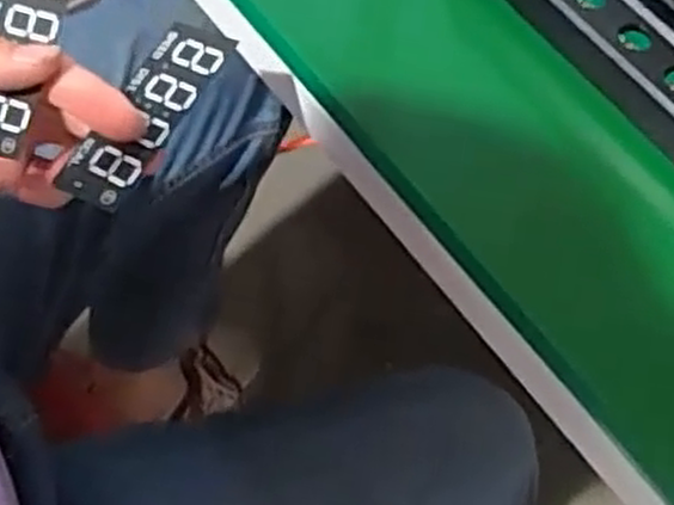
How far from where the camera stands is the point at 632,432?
29.6cm

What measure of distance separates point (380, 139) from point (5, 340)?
0.312m

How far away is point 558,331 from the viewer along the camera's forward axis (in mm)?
305

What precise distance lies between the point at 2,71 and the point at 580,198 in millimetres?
201

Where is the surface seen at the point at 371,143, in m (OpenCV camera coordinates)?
(0.013, -0.040, 0.331)

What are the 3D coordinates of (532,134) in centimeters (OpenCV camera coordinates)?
(7.1, -4.3, 32.6)

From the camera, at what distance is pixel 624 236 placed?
1.027ft

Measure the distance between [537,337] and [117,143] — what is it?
0.156m

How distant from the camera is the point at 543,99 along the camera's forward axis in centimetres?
33.4

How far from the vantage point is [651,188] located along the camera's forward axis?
1.042 ft

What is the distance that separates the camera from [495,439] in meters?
0.579

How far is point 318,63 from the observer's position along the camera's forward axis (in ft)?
1.117

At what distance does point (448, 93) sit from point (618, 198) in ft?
0.237

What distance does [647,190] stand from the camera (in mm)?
317

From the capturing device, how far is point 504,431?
583mm

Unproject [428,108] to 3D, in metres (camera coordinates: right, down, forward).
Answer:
(0.034, -0.054, 0.332)
